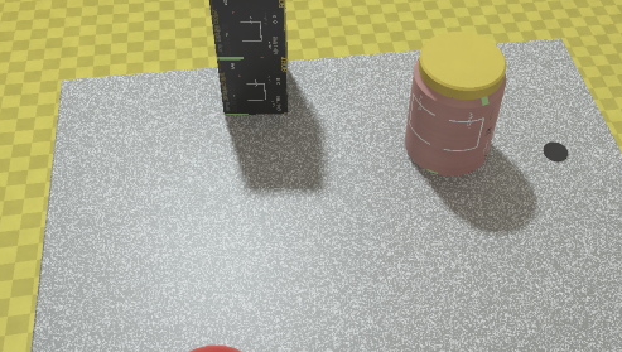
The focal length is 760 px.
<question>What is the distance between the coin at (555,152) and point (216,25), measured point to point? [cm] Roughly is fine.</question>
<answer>36 cm</answer>
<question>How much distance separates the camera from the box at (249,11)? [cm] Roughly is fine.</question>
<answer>69 cm</answer>
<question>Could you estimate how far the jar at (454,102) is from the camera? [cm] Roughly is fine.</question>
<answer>66 cm</answer>
